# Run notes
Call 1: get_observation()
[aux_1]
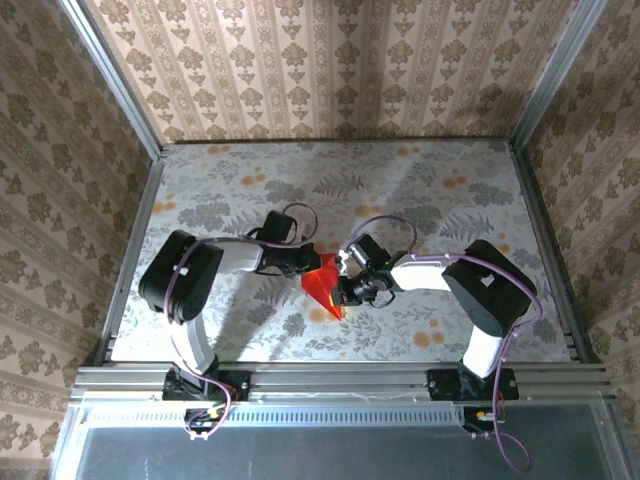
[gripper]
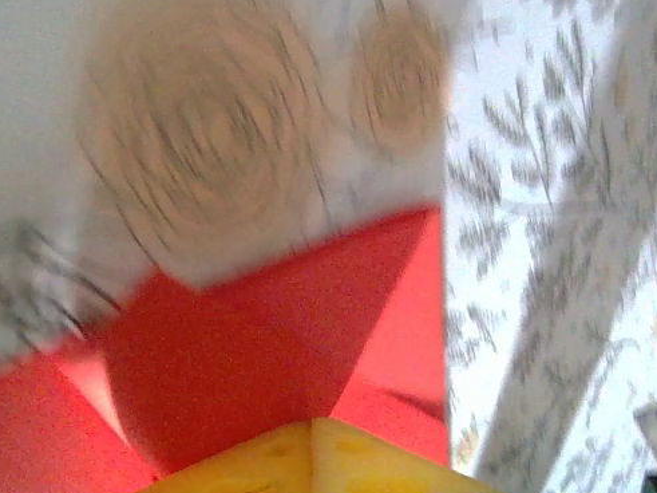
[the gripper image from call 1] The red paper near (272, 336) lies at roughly 0.08 metres from the camera.
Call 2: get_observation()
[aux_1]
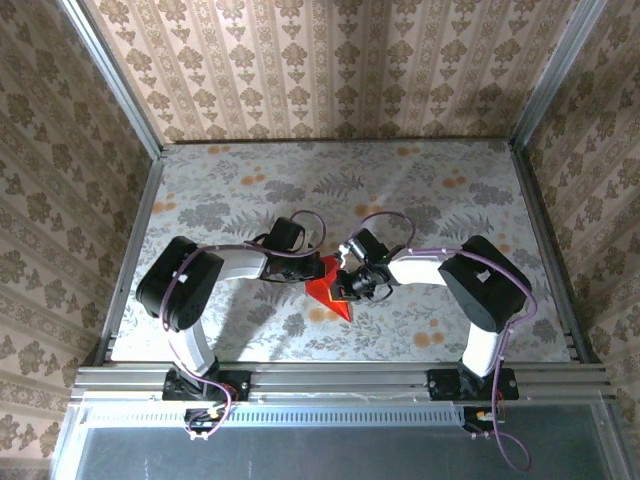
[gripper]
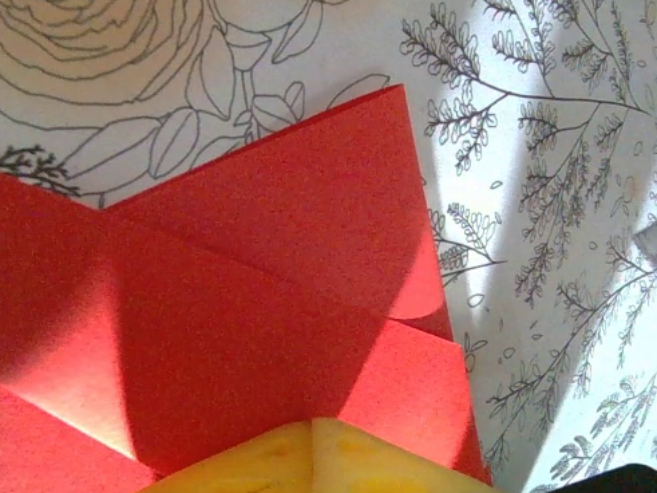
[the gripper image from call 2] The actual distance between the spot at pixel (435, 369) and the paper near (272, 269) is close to 0.05 metres.
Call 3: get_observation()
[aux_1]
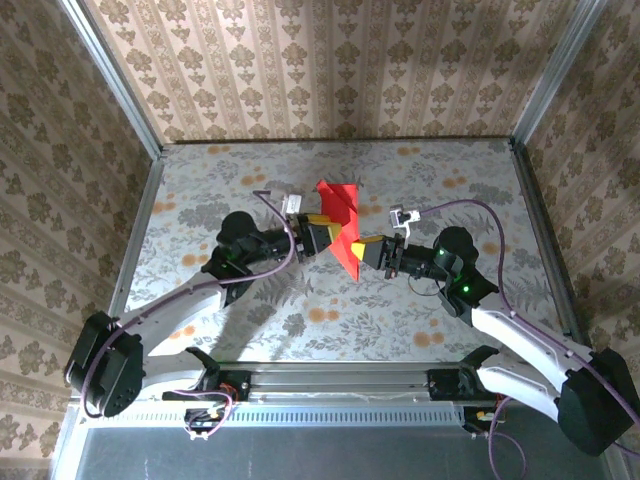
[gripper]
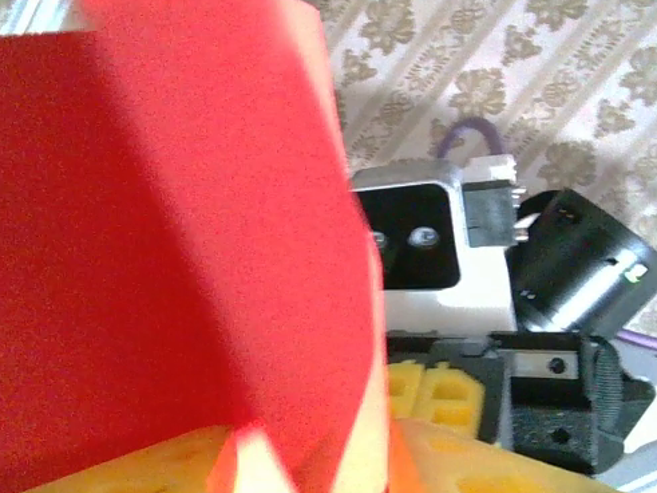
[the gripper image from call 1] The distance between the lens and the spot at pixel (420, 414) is 0.12 metres.
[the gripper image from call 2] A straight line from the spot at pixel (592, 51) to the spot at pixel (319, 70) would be 0.10 metres long.
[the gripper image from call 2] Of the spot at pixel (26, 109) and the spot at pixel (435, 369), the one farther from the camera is the spot at pixel (435, 369).
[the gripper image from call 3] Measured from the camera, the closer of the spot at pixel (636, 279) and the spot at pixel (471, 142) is the spot at pixel (636, 279).
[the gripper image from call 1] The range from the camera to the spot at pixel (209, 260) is 0.08 metres.
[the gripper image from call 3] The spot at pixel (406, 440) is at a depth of 0.08 metres.
